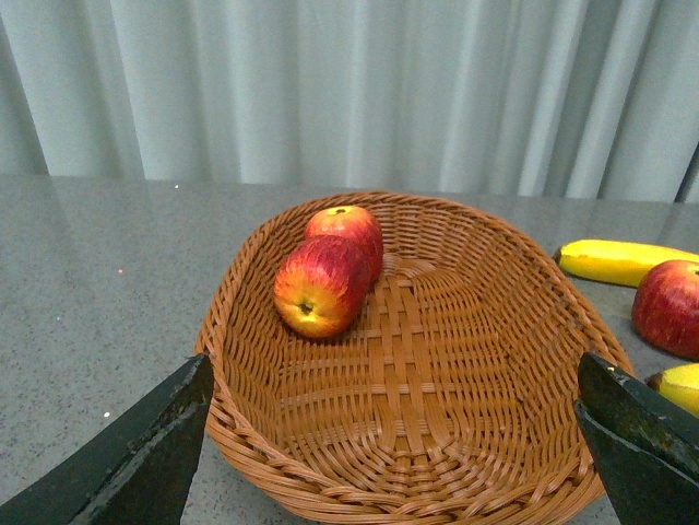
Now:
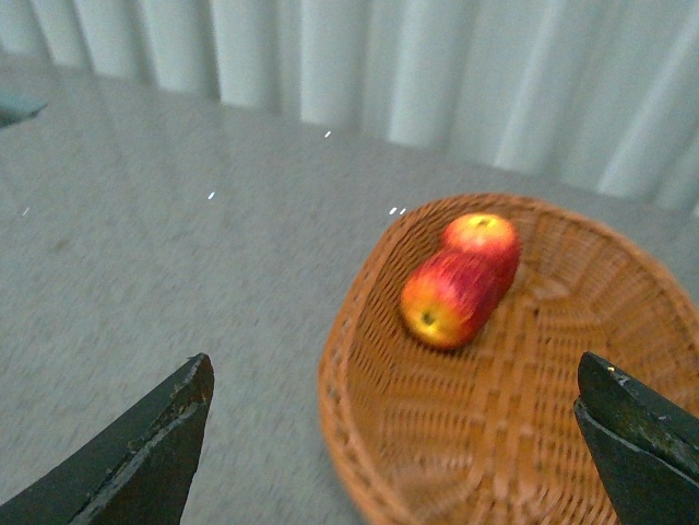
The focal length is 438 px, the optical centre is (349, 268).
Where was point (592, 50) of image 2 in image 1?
[401, 75]
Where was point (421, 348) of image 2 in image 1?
[307, 344]
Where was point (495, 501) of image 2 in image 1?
[413, 459]
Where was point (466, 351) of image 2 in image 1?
[354, 336]
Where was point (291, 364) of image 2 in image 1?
hidden
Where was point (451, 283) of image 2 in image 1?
[319, 262]
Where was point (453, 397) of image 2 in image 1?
[350, 379]
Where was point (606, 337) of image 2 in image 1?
[475, 293]
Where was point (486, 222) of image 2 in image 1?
[343, 210]
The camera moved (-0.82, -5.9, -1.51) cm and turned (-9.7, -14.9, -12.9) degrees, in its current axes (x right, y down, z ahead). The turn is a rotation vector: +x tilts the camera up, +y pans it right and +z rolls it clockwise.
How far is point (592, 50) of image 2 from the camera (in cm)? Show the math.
Match in image 1: (401, 75)
Lens distortion: small
Corrected for the turn = (401, 75) rotated by (9.7, 14.9, 12.9) degrees = (595, -9)
Shift in y = -9 − 50 = -59 px
Pixels from centre = -9 − 268 = -277 px
Depth = (focal length × move down − pixels from centre × move ahead) / shift = (438 × (-5.9) − (-277) × (-1.51)) / (-59) = (-2584.2 − 418.27) / (-59) = -3002.47 / (-59) = 50.9 cm
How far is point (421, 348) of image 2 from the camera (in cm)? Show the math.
Match in image 1: (307, 344)
Lens distortion: small
Corrected for the turn = (307, 344) rotated by (9.7, 14.9, 12.9) degrees = (413, 271)
Shift in y = 271 − 348 = -77 px
Pixels from centre = 271 − 268 = 3 px
Depth = (focal length × move down − pixels from centre × move ahead) / shift = (438 × (-5.9) − 3 × (-1.51)) / (-77) = (-2584.2 − (-4.53)) / (-77) = -2579.67 / (-77) = 33.5 cm
